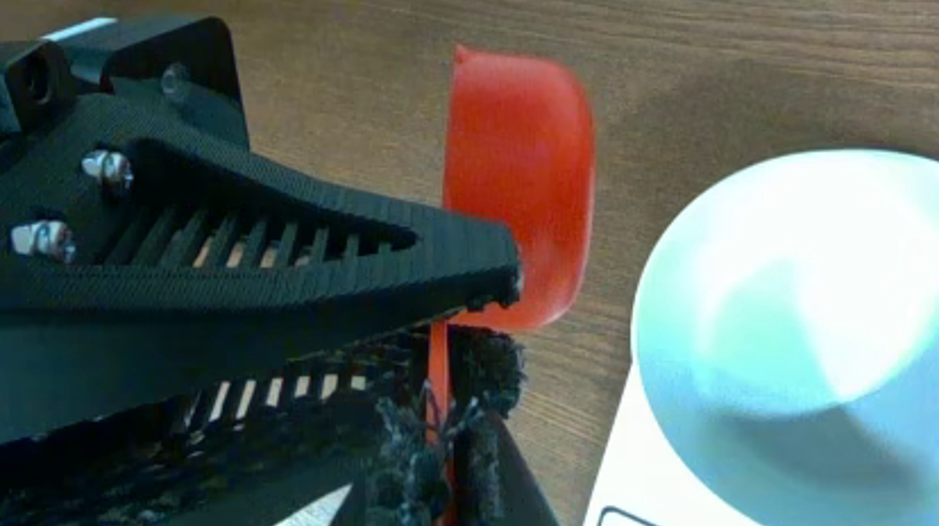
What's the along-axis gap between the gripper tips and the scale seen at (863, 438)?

The scale seen at (863, 438): 11.4 centimeters.

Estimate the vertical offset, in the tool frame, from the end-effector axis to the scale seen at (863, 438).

Move 11.0 centimeters down.

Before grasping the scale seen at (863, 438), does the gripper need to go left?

No.

